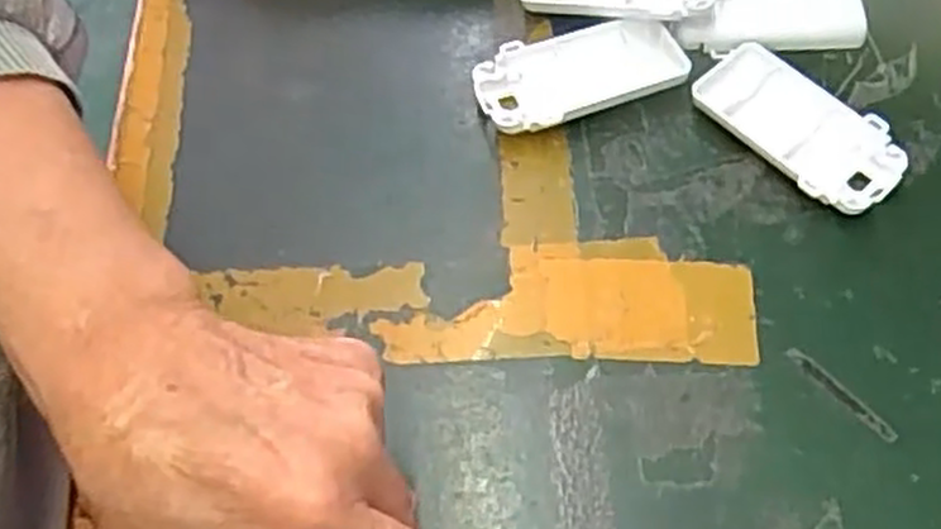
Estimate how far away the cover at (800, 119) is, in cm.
43.7
